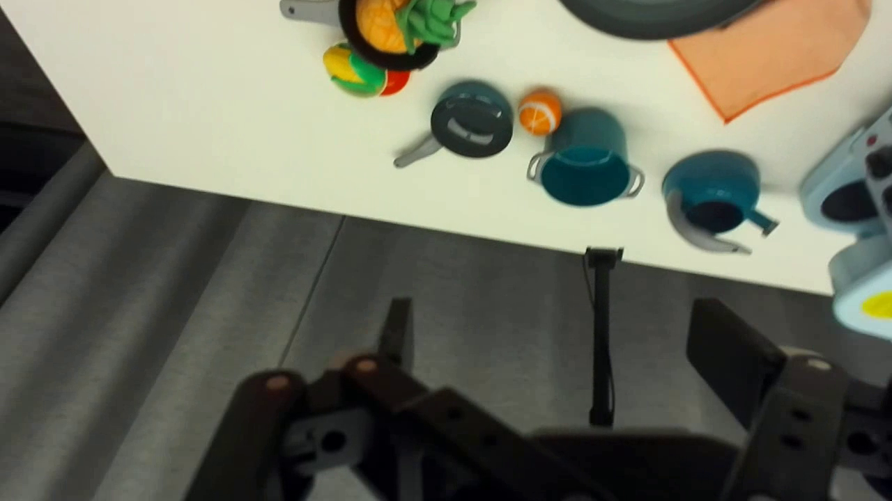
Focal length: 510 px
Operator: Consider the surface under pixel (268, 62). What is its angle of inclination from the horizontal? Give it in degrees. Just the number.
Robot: 0
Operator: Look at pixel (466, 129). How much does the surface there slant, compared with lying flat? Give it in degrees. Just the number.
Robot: 5
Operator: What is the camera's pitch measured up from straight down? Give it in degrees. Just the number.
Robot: 55
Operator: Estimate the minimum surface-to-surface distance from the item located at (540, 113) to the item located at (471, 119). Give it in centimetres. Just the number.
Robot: 1.2
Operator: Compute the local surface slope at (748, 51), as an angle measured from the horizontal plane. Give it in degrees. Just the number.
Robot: 2
